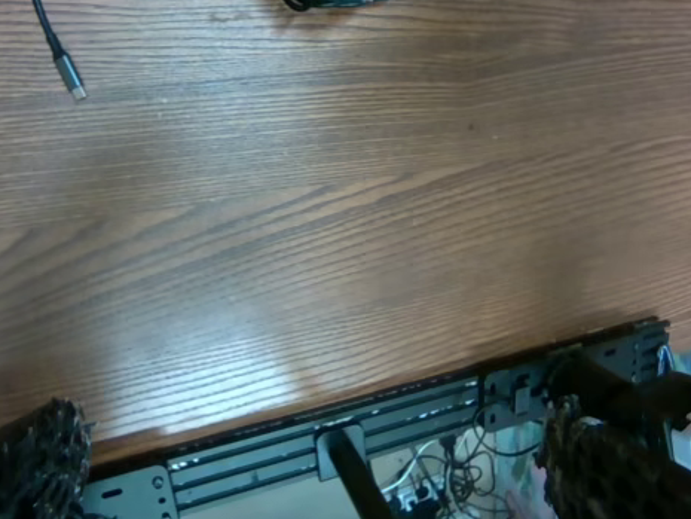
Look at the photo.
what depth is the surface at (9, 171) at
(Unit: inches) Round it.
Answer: 13 in
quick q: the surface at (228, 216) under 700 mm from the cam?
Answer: yes
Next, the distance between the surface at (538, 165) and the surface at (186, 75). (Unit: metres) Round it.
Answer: 0.33 m
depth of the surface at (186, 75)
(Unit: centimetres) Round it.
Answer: 35 cm
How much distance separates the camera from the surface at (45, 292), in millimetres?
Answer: 348 mm
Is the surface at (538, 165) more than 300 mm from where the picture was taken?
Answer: yes
